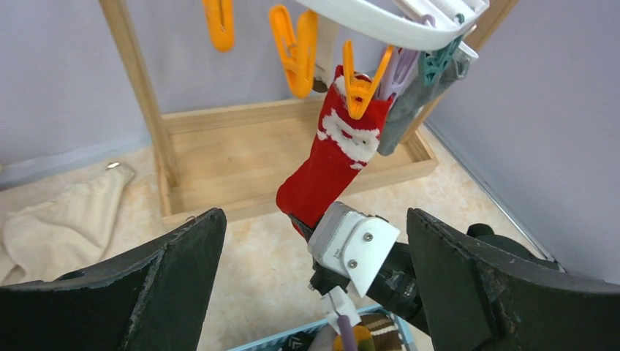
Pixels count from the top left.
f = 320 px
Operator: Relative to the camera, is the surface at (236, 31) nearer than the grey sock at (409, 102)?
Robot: nope
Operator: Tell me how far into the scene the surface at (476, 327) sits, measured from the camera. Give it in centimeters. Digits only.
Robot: 8.4
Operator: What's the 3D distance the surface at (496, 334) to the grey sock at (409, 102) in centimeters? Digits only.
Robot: 42.4
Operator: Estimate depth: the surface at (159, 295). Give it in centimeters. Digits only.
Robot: 8.7
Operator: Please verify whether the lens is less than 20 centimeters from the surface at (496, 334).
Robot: yep
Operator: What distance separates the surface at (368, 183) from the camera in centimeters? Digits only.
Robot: 66.5
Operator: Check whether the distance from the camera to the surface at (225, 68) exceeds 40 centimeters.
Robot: yep
